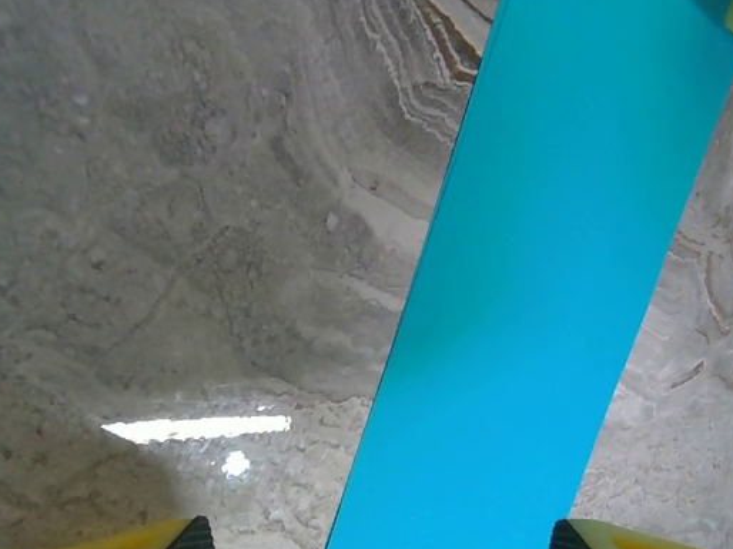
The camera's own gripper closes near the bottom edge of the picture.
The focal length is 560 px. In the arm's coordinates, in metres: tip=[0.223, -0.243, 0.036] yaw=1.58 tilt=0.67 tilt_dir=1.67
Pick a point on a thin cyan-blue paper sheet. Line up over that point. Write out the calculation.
Thin cyan-blue paper sheet: at (601, 93)
Spot straight below the gripper: (301, 476)
Error right in the picture ≈ 0.083 m
Error up in the picture ≈ 0.070 m
Picture right, in the arm's axes = (cos(yaw), sin(yaw)) = (cos(1.58), sin(1.58)) = (-0.009, 1.000)
Picture up, in the arm's axes = (-sin(yaw), cos(yaw)) = (-1.000, -0.009)
Move = error right · picture right + error up · picture up = 0.083 · (-0.009, 1.000) + 0.070 · (-1.000, -0.009) = (-0.071, 0.082) m
New position = tip + move = (0.223, -0.243) + (-0.071, 0.082) = (0.152, -0.161) m
Distance to move = √((-0.071)² + 0.082²) = 0.108 m
Already lined up (within 0.02 m)? 0.108 ≥ 0.02, so no
